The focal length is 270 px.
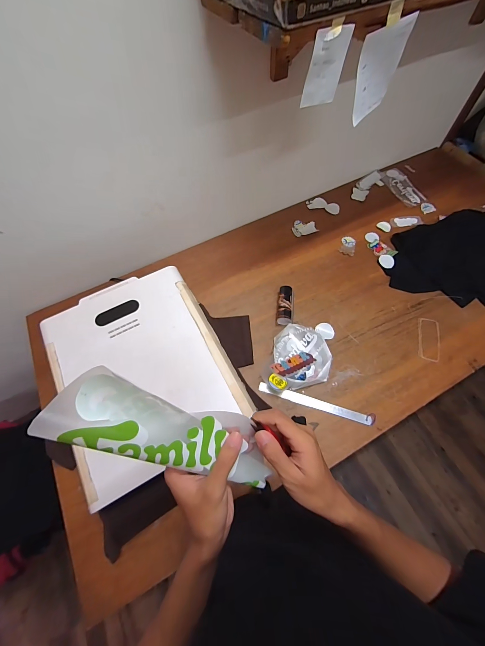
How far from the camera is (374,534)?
30.8 cm

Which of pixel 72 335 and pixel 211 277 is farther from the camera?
pixel 211 277

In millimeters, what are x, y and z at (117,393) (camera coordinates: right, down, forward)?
(-125, 71, 266)

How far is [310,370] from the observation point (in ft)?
2.74

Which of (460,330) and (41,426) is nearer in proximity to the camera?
(41,426)

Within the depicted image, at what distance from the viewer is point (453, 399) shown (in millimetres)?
1565

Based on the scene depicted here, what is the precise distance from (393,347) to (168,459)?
83.2 centimetres

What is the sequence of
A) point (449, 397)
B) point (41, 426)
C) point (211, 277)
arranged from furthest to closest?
1. point (449, 397)
2. point (211, 277)
3. point (41, 426)

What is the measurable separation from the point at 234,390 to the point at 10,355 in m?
1.59

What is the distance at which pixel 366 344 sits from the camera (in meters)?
0.88

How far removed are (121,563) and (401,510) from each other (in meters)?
1.34

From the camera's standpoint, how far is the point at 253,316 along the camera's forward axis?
935 millimetres

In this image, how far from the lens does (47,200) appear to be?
769 millimetres

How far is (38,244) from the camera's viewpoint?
82.1cm

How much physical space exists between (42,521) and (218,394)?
97.1 centimetres

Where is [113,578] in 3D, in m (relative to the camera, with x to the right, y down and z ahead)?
(-0.300, 0.597, 0.622)

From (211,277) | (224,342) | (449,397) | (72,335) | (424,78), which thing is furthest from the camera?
(449,397)

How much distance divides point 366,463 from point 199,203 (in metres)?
1.50

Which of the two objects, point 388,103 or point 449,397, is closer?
point 388,103

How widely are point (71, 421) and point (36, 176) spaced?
30.46 inches

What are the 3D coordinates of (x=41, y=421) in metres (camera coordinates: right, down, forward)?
(-0.180, 0.089, 0.239)

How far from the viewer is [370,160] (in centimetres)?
138.5

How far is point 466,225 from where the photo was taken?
3.416 ft
